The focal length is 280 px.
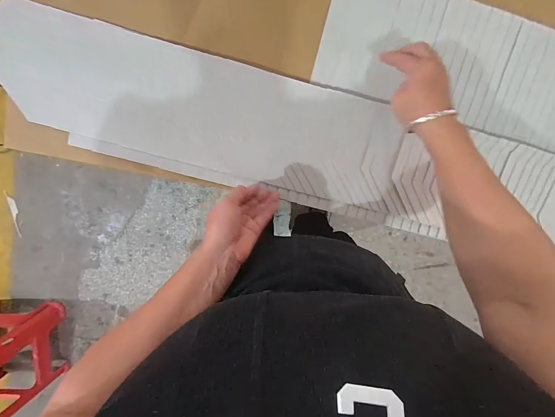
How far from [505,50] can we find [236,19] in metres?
0.443

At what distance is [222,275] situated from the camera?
13.03 inches

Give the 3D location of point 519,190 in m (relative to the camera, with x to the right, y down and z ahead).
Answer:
(0.416, -0.030, 0.490)

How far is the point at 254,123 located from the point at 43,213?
4.316 ft

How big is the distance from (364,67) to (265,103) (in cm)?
17.2

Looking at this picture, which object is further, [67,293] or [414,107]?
[67,293]

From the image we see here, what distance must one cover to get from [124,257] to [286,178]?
3.775 feet

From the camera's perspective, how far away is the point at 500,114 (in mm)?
481

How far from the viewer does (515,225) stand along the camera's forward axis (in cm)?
28.0

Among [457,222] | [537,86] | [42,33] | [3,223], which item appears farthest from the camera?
[3,223]

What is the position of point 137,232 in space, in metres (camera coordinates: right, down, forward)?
(-0.652, 0.111, 1.291)

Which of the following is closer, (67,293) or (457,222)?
(457,222)

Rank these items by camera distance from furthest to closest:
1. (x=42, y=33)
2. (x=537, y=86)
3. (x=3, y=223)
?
(x=3, y=223) > (x=537, y=86) > (x=42, y=33)

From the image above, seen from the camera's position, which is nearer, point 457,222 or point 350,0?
point 457,222

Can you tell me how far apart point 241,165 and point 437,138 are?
281 mm

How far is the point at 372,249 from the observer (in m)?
1.312

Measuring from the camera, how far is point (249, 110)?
0.441 meters

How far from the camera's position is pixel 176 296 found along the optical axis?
0.312m

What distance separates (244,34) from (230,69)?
0.315 feet

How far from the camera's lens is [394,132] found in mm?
448

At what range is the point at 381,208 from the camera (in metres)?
0.484

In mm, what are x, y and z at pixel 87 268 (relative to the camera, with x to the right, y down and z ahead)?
(-890, 280, 1292)

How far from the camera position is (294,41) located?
458mm
